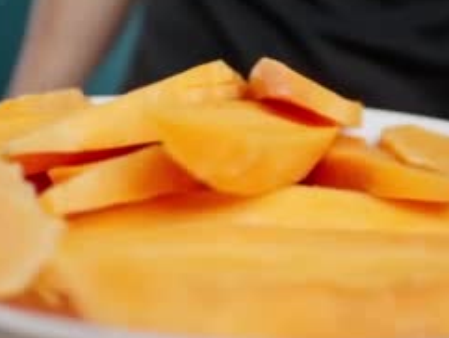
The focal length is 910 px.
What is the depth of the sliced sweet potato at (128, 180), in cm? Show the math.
Endpoints: (40, 200), (184, 170)
Physical span ≈ 4.6 cm
Span in the image = √((184 - 40)² + (200 - 170)²) = 147 px
Depth = focal length × physical span / span in the image = 910 × 4.6 / 147 = 28.5 cm
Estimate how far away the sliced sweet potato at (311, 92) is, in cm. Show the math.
Endpoints: (249, 73), (362, 111)
Physical span ≈ 4.3 cm
Span in the image = √((362 - 249)² + (111 - 73)²) = 119 px
Depth = focal length × physical span / span in the image = 910 × 4.3 / 119 = 32.9 cm
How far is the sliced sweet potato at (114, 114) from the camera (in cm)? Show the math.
Endpoints: (12, 156), (238, 73)
Physical span ≈ 8.3 cm
Span in the image = √((238 - 12)² + (156 - 73)²) = 241 px
Depth = focal length × physical span / span in the image = 910 × 8.3 / 241 = 31.3 cm
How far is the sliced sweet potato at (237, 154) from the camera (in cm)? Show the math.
Endpoints: (158, 131), (341, 131)
Physical span ≈ 5.6 cm
Span in the image = 341 - 158 = 183 px
Depth = focal length × physical span / span in the image = 910 × 5.6 / 183 = 27.8 cm
